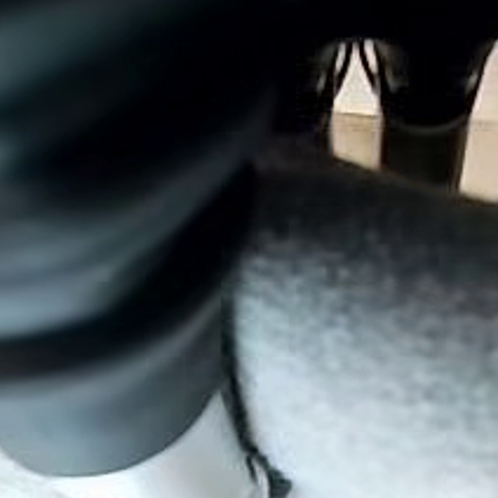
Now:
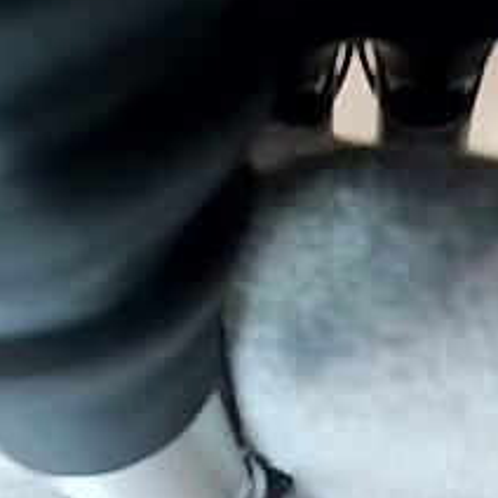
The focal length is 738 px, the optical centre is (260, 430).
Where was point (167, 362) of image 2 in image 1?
on the gripper
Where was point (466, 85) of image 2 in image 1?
on the gripper
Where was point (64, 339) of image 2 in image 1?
on the gripper
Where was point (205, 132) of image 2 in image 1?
on the gripper
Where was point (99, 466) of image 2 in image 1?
on the gripper
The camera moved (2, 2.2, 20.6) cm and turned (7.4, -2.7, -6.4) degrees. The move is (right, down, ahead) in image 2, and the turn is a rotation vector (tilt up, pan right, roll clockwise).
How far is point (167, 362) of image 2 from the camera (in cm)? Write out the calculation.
In image 1: it moves with the camera, so can't triangulate
Depth by eye ≈ 7.7 cm
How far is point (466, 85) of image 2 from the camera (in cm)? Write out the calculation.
In image 1: it moves with the camera, so can't triangulate
Depth by eye ≈ 10.4 cm
